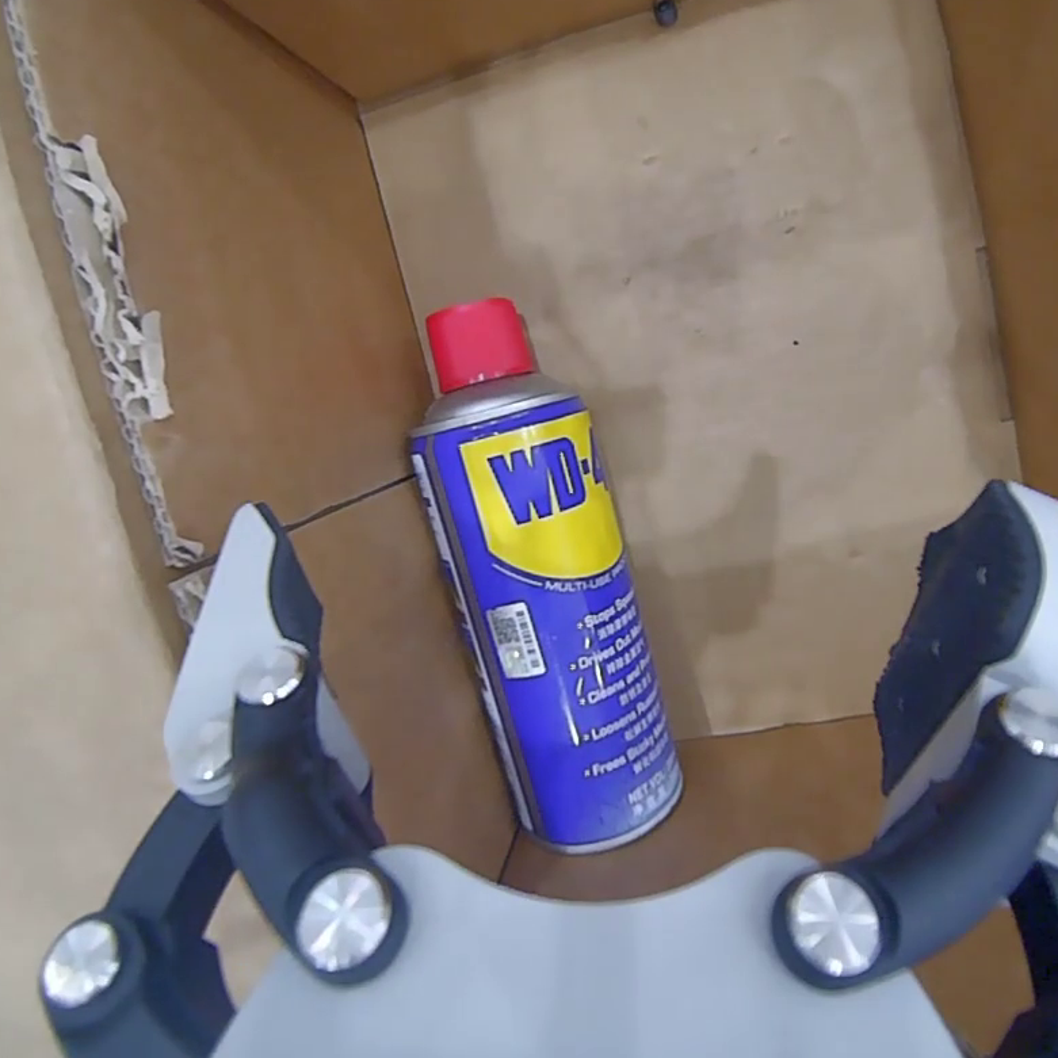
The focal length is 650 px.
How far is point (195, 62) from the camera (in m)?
0.159
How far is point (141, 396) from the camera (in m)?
0.125
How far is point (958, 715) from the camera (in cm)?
7.8
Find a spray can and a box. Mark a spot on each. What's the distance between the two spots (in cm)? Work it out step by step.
Spray can: pixel (505, 453), depth ~ 20.5 cm
Box: pixel (1028, 134), depth ~ 18.9 cm
Offset across the image ~ 18.9 cm
Depth offset = 20.5 - 18.9 = 1.6 cm
Total distance = sqrt(offset across the image**2 + depth offset**2) = sqrt(18.9**2 + 1.6**2) = 19.0 cm
